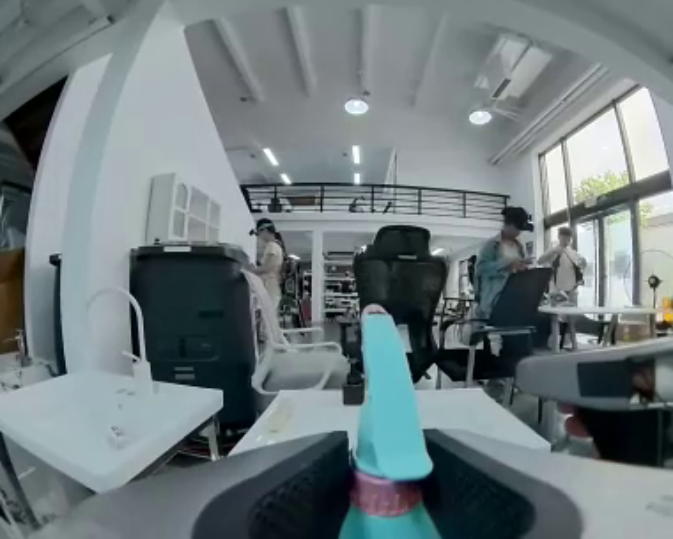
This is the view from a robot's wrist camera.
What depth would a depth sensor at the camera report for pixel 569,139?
3.95 m
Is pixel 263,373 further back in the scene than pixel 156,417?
yes
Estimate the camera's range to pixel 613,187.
2.96 m
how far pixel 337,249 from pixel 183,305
5.55 m
